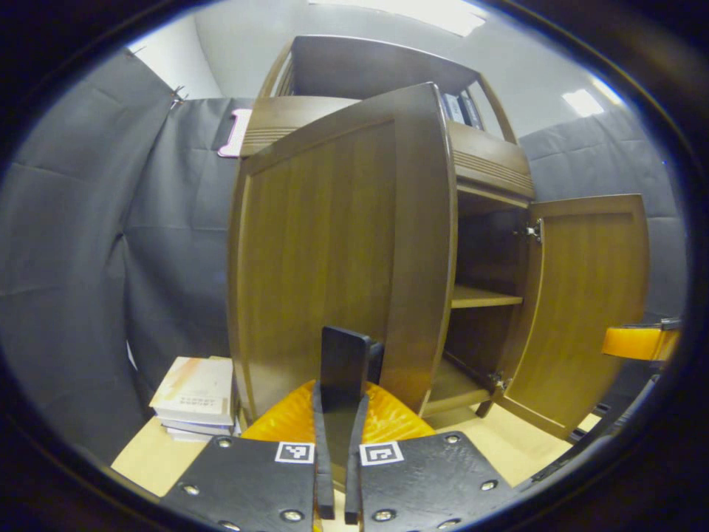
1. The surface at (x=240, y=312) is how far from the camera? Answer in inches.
about 12.0 in
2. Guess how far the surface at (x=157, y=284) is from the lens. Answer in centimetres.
about 62.9 cm
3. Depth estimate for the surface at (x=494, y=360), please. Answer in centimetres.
about 46.9 cm
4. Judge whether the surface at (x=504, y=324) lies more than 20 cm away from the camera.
yes
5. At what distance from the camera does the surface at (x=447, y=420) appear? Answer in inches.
about 17.2 in
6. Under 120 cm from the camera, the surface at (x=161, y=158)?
yes
